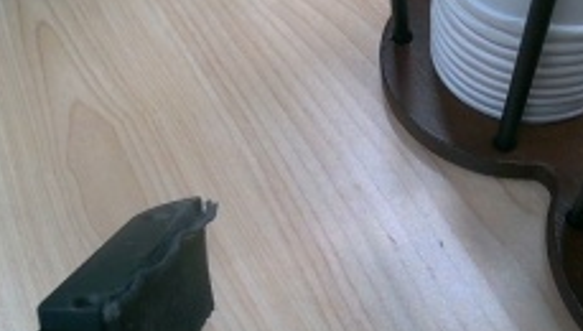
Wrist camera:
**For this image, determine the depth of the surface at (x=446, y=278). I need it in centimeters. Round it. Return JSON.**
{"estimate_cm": 18}

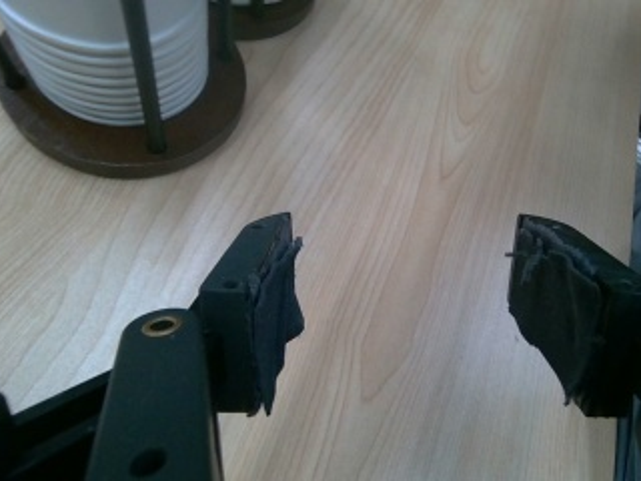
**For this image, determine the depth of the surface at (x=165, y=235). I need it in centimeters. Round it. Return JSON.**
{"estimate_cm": 20}

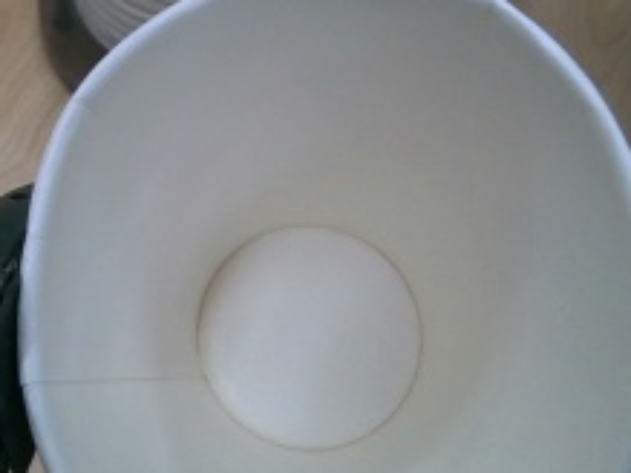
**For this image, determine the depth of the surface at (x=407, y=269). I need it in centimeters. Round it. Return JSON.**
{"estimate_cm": 12}

